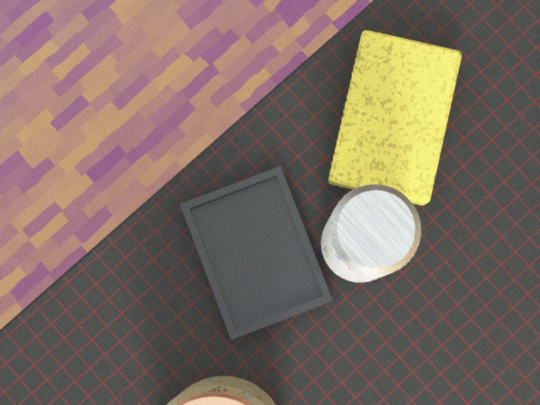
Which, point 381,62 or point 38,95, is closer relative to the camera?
point 381,62

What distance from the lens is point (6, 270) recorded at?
1651 millimetres

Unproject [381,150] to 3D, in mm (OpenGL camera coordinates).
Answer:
(75, 35, -811)

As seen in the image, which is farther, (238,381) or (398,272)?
(398,272)

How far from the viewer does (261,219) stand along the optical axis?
0.828 m

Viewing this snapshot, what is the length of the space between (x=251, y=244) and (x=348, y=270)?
12.0 cm

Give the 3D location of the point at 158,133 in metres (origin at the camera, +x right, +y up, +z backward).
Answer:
(-0.154, 0.095, -1.669)

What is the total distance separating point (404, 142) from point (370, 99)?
0.121 ft

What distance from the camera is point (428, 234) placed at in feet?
2.722

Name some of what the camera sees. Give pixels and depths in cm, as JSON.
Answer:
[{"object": "tray", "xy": [256, 252], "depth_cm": 82.6}]

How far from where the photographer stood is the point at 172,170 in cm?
166.4

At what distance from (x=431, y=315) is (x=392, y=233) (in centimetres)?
14.7

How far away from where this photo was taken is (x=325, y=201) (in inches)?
32.76

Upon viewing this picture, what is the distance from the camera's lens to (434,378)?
0.820m

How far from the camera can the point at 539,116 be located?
83.7 cm

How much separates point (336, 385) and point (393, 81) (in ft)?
0.687

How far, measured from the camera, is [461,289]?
82.6 cm

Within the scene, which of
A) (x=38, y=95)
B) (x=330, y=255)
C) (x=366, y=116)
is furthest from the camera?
(x=38, y=95)
